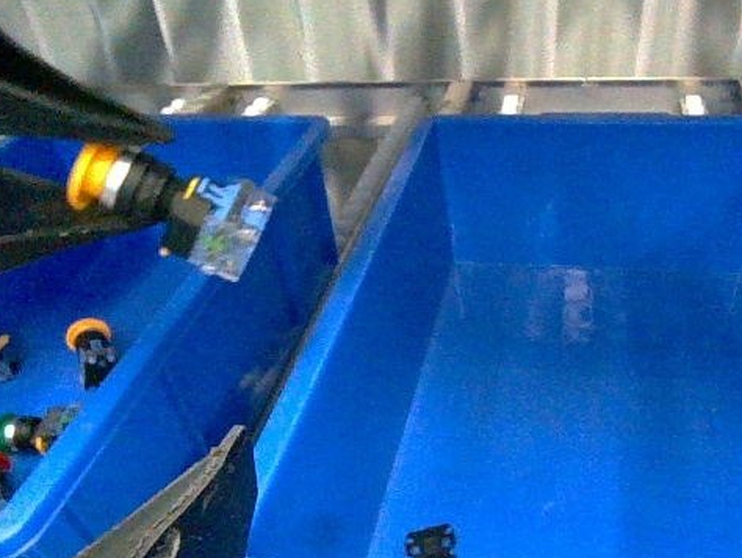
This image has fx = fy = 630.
The separation between the fingertips and the held yellow button near x=172, y=201 measures nineteen centimetres.
